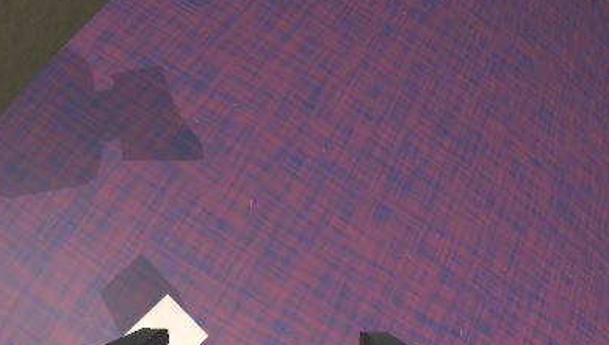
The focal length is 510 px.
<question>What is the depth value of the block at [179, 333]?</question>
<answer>Depth: 9.5 in.</answer>
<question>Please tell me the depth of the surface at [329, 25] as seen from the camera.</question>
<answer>The depth is 16.0 in.</answer>
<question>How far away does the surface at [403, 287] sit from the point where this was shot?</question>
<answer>Around 13.2 in.</answer>
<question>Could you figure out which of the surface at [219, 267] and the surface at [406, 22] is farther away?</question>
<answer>That would be the surface at [406, 22].</answer>
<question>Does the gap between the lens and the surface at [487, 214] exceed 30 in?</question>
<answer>No</answer>
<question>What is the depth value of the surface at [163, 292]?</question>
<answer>Roughly 11.2 in from the viewpoint.</answer>
